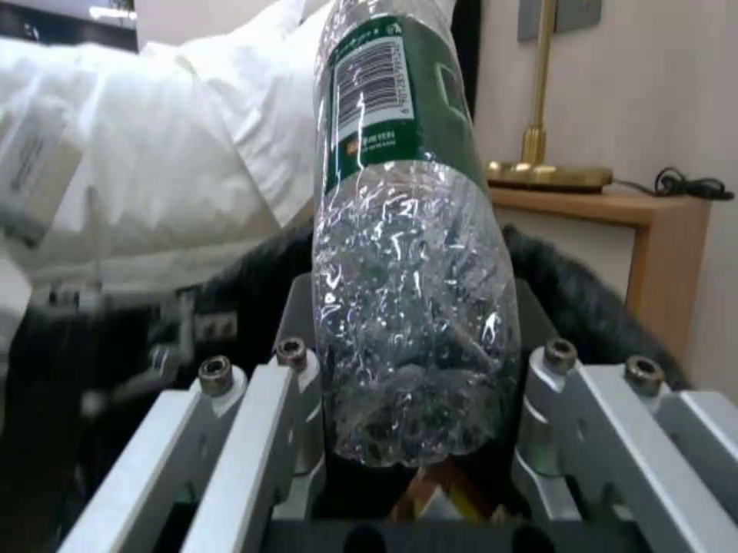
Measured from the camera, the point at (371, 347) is 8.8 cm away.
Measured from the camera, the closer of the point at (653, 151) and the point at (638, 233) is the point at (638, 233).
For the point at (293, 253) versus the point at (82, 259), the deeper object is the point at (82, 259).
